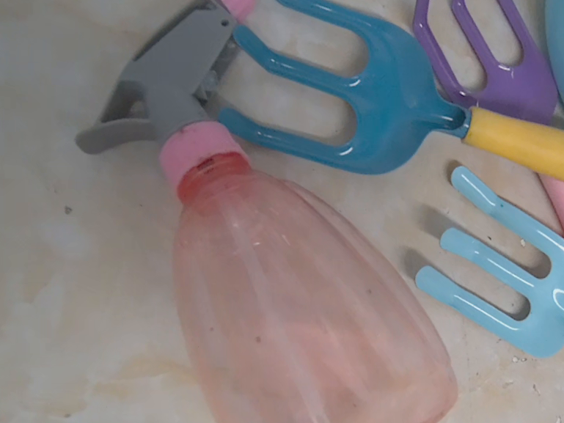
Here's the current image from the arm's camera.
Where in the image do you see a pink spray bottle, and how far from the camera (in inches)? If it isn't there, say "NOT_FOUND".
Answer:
(300,339), 6.1 inches
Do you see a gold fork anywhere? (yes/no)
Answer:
no
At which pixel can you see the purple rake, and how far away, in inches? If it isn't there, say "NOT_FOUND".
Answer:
(496,72), 10.5 inches
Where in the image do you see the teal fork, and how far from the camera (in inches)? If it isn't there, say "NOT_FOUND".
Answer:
(369,101), 9.7 inches
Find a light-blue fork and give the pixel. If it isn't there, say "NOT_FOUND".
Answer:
(530,292)
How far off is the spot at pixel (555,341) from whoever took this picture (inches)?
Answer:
9.5
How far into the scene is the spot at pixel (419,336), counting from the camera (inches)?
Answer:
6.4
